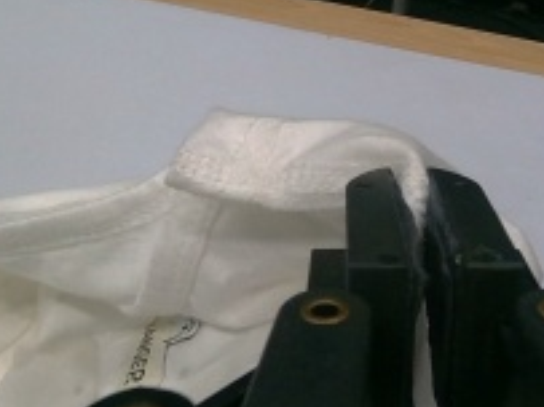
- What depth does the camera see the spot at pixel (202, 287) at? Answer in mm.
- ~201 mm
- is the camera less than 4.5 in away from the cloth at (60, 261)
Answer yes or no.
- no
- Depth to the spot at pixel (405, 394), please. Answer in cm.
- ~7.8 cm
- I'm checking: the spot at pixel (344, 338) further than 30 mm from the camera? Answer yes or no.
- yes
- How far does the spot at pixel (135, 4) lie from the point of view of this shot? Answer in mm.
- ~441 mm
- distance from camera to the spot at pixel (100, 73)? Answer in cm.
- ~36.7 cm
